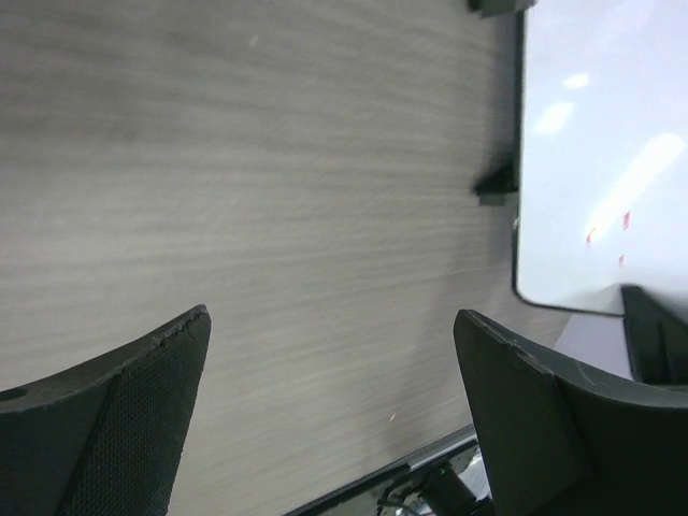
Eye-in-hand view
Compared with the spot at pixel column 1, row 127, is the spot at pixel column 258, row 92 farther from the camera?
yes
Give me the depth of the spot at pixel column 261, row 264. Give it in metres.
0.267
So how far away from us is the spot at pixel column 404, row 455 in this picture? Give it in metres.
0.552
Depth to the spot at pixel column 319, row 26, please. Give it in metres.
0.213
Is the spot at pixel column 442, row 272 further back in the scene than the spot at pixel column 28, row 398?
yes
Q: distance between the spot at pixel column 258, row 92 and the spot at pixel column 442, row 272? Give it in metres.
0.240
